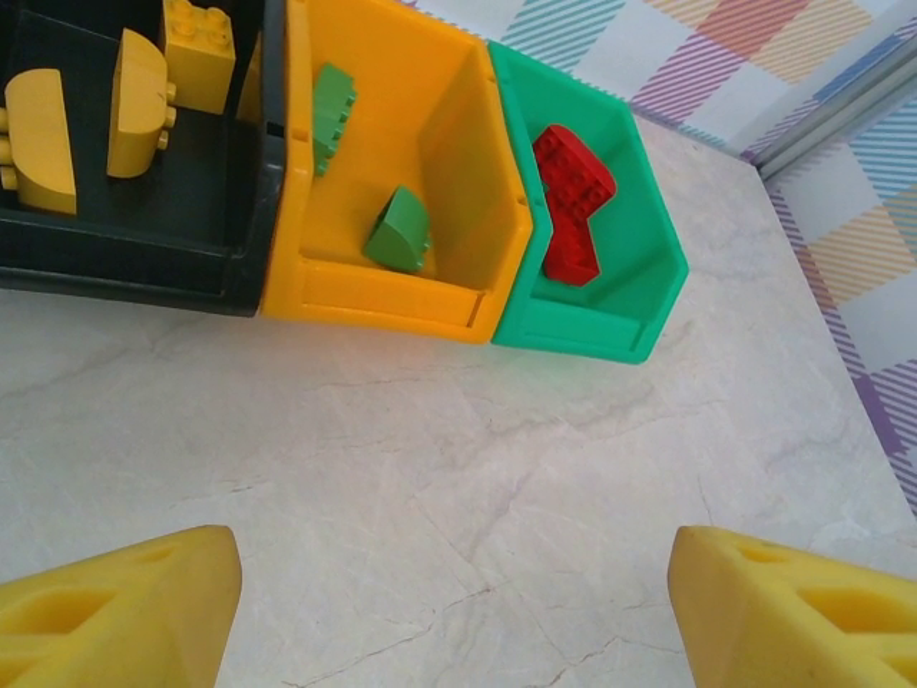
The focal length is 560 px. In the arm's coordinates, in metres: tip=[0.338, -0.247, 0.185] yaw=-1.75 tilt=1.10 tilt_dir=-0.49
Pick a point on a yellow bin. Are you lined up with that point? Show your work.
Yellow bin: at (424, 129)
Where the gripper would land if lowered straight down: (229, 636)
Error right in the picture ≈ 0.058 m
Error up in the picture ≈ 0.299 m
Picture right, in the arm's axes = (cos(yaw), sin(yaw)) = (cos(-1.75), sin(-1.75)) = (-0.178, -0.984)
Picture up, in the arm's axes = (-sin(yaw), cos(yaw)) = (0.984, -0.178)
Move = error right × picture right + error up × picture up = 0.058 × (-0.178, -0.984) + 0.299 × (0.984, -0.178) = (0.284, -0.110) m
Goal = tip + move = (0.338, -0.247) + (0.284, -0.110) = (0.622, -0.357) m
Length of the move = √(0.284² + (-0.110)²) = 0.305 m
Lined up (within 0.02 m)? 0.305 ≥ 0.02, so no
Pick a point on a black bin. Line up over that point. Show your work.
Black bin: at (141, 232)
Where the gripper would land if lowered straight down: (229, 636)
Error right in the picture ≈ -0.070 m
Error up in the picture ≈ 0.131 m
Picture right, in the arm's axes = (cos(yaw), sin(yaw)) = (cos(-1.75), sin(-1.75)) = (-0.178, -0.984)
Picture up, in the arm's axes = (-sin(yaw), cos(yaw)) = (0.984, -0.178)
Move = error right × picture right + error up × picture up = -0.070 × (-0.178, -0.984) + 0.131 × (0.984, -0.178) = (0.141, 0.046) m
Goal = tip + move = (0.338, -0.247) + (0.141, 0.046) = (0.479, -0.201) m
Length of the move = √(0.141² + 0.046²) = 0.148 m
Lined up before moving (within 0.02 m)? 0.148 ≥ 0.02, so no
